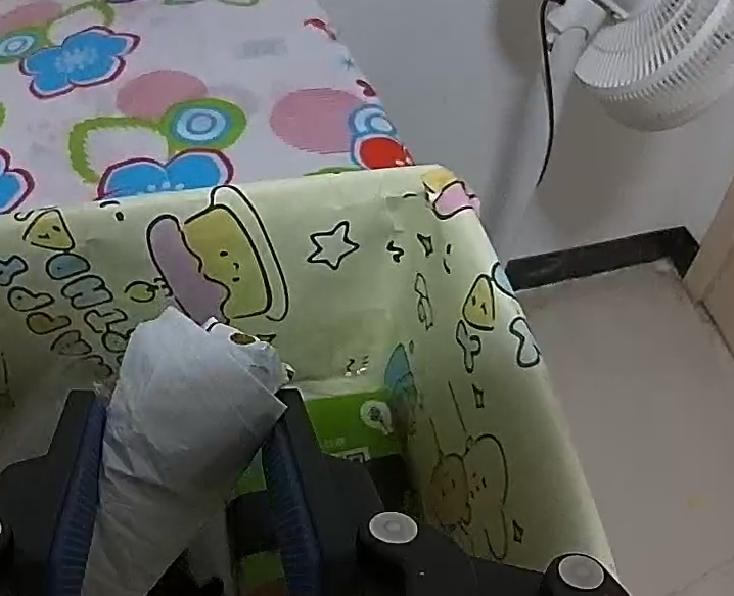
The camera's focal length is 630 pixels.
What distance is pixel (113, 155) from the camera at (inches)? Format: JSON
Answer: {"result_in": 11.9}
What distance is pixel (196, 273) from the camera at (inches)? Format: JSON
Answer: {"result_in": 6.2}
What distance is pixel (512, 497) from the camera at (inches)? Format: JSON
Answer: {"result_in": 4.8}
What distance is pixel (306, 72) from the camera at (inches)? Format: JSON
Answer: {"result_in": 14.3}
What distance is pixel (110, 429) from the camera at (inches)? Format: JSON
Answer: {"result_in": 4.2}
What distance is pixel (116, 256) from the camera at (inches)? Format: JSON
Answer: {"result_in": 5.8}
